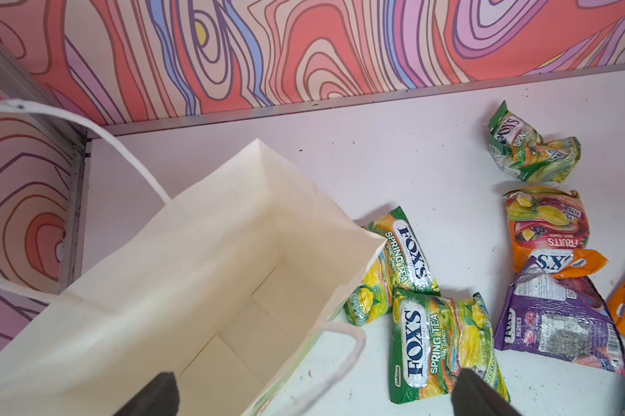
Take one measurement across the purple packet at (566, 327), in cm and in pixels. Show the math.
Actual size ≈ 11.8 cm
Opposite edges: (560, 359), (577, 277)
Apparent size = √((577 − 560)² + (359 − 277)²) = 84 px
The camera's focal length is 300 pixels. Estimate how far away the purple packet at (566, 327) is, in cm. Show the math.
Distance from the camera = focal length × actual size / apparent size = 300 × 11.8 / 84 = 42.1 cm
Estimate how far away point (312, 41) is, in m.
0.48
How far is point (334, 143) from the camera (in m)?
0.53
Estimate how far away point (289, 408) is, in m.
0.38
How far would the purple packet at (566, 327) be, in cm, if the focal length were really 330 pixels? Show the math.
Distance from the camera = focal length × actual size / apparent size = 330 × 11.8 / 84 = 46.4 cm
